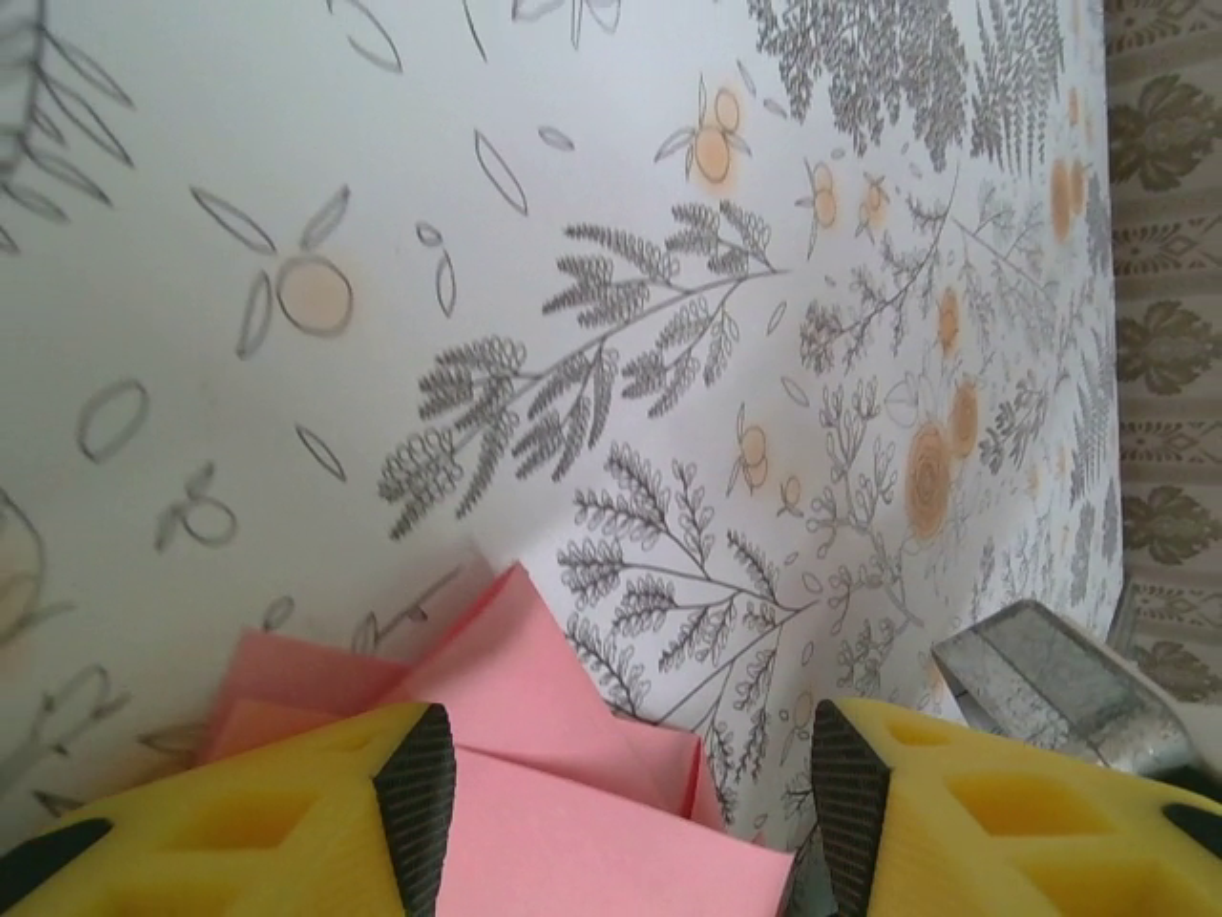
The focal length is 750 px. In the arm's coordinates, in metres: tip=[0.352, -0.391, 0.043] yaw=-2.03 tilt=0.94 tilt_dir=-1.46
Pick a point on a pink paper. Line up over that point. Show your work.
Pink paper: pixel (545, 845)
Where the gripper would land: (530, 701)
Error right in the picture ≈ 0.003 m
Error up in the picture ≈ -0.023 m
Picture right, in the arm's axes = (cos(yaw), sin(yaw)) = (cos(-2.03), sin(-2.03)) = (-0.443, -0.896)
Picture up, in the arm's axes = (-sin(yaw), cos(yaw)) = (0.896, -0.443)
Move = error right × picture right + error up × picture up = 0.003 × (-0.443, -0.896) + (-0.023) × (0.896, -0.443) = (-0.022, 0.008) m
Target = tip + move = (0.352, -0.391) + (-0.022, 0.008) = (0.330, -0.383) m
Length of the move = √((-0.022)² + 0.008²) = 0.023 m
Lined up before the move (within 0.02 m)? 0.023 ≥ 0.02, so no
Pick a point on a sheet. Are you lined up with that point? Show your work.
Sheet: pixel (697, 310)
Where the gripper would land: (530, 701)
Error right in the picture ≈ 0.048 m
Error up in the picture ≈ 0.063 m
Picture right, in the arm's axes = (cos(yaw), sin(yaw)) = (cos(-2.03), sin(-2.03)) = (-0.443, -0.896)
Picture up, in the arm's axes = (-sin(yaw), cos(yaw)) = (0.896, -0.443)
Move = error right × picture right + error up × picture up = 0.048 × (-0.443, -0.896) + 0.063 × (0.896, -0.443) = (0.035, -0.071) m
Target = tip + move = (0.352, -0.391) + (0.035, -0.071) = (0.387, -0.462) m
Length of the move = √(0.035² + (-0.071)²) = 0.079 m
Lined up (within 0.02 m)? 0.079 ≥ 0.02, so no
